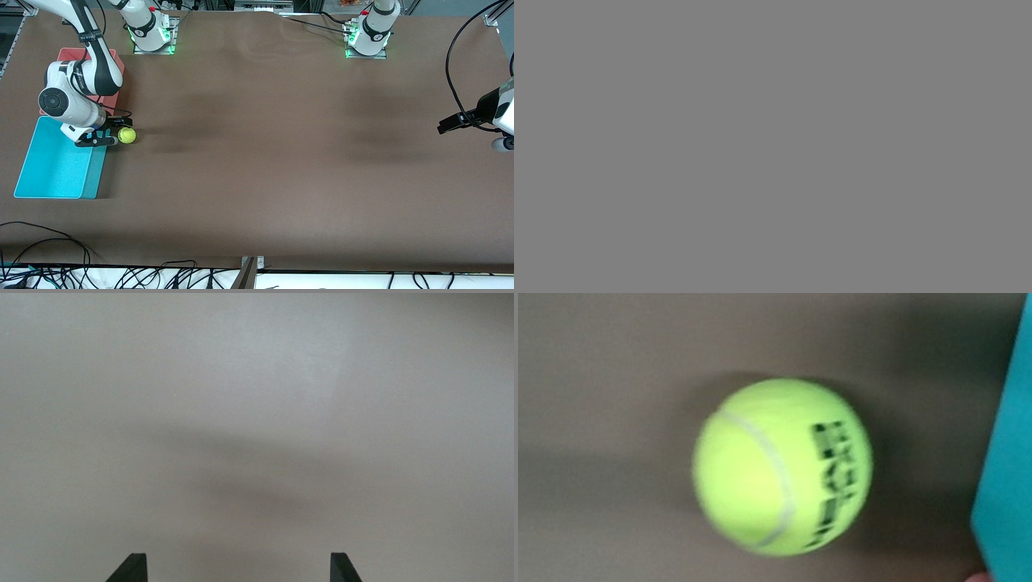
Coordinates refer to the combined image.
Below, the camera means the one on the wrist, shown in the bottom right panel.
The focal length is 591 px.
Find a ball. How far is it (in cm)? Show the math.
Pixel: (783, 467)
Opposite edges: (691, 468), (871, 468)
Span in pixels = 871 - 691 = 180 px
Physical span ≈ 6.7 cm
Distance from the camera = focal length · physical span / span in pixels = 591 · 6.7 / 180 = 22.0 cm
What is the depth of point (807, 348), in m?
0.24
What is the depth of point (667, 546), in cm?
27.0
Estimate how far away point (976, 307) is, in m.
0.24
